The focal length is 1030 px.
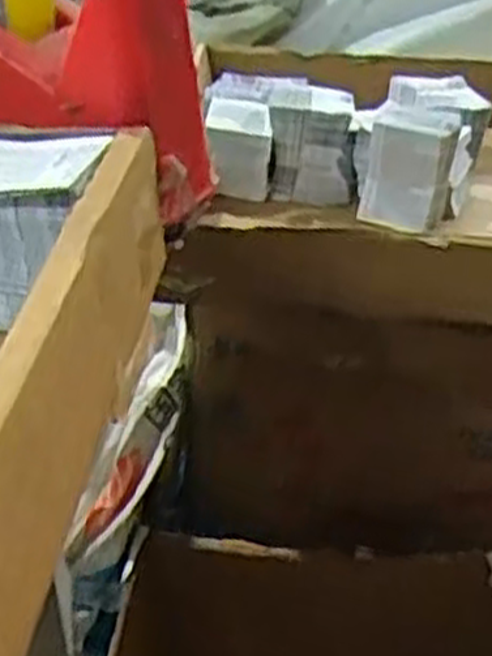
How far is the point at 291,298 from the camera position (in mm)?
666

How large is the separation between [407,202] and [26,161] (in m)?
0.436

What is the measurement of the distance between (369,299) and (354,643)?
1.145ft

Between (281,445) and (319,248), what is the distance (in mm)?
241

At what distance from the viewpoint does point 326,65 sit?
3.082 feet

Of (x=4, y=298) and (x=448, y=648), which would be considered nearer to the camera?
(x=4, y=298)

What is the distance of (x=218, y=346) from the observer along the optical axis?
2.573 ft

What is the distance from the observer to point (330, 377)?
2.533ft

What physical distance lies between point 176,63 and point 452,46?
103.8 cm

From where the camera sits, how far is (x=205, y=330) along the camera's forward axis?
77.4cm

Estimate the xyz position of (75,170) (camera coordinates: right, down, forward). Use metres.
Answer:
(-0.058, -0.053, 0.356)

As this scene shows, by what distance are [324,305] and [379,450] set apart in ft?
0.607

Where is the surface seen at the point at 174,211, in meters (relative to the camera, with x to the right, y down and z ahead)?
(-0.029, -0.046, 0.415)

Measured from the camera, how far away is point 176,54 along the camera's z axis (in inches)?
15.91

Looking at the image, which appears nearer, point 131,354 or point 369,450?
point 131,354

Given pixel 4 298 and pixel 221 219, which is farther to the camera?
pixel 221 219

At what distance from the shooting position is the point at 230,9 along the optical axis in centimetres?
131.5

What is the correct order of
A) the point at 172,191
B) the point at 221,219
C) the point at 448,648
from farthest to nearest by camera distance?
1. the point at 448,648
2. the point at 221,219
3. the point at 172,191

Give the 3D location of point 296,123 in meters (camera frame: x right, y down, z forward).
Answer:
(0.037, -0.150, 0.777)

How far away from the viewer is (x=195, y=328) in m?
0.778

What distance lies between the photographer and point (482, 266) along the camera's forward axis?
0.622 m

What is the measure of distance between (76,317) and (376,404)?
0.511m

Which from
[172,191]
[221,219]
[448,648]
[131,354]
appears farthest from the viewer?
[448,648]
